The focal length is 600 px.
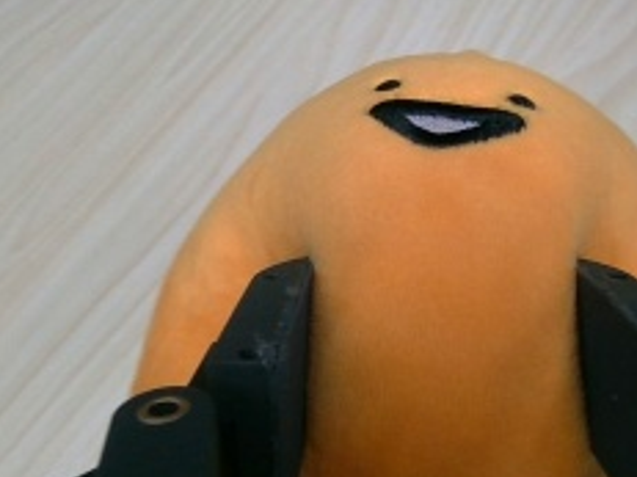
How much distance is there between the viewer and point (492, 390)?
0.086 meters

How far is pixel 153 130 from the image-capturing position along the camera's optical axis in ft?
0.887

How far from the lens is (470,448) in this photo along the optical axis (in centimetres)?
8.6

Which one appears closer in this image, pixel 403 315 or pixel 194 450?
pixel 194 450

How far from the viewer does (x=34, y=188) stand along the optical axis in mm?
272

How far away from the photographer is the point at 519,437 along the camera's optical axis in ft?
0.281

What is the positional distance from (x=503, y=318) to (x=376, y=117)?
44mm

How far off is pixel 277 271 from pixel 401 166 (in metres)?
0.026

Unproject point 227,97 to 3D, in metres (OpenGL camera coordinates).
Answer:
(-0.038, 0.061, -0.268)

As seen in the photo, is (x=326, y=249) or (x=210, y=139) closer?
(x=326, y=249)

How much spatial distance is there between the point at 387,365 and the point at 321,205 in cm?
2.9

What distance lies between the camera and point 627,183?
0.119 meters

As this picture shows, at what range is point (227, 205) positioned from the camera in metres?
0.137

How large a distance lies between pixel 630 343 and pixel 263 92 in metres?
0.215

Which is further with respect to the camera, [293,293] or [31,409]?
[31,409]

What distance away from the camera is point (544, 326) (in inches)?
3.45

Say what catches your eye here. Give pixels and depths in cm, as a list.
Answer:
- plush (450, 210): 9.1 cm

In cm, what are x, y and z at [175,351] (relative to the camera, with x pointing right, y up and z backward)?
(-2.8, -2.2, -12.0)
